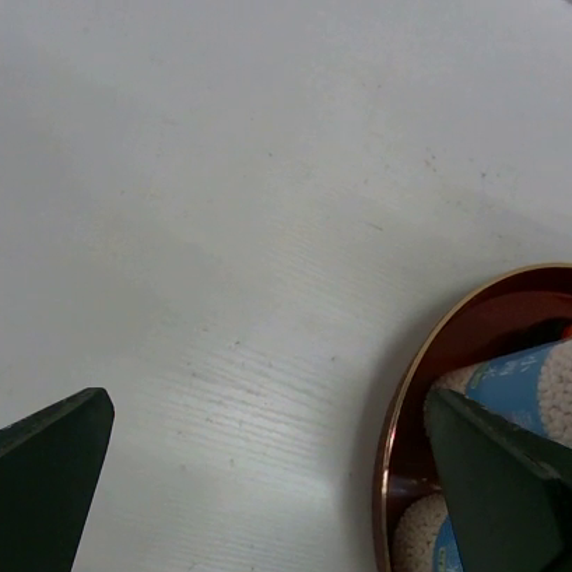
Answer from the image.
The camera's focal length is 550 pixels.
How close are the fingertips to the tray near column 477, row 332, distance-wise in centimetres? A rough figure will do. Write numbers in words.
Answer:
Twenty-two centimetres
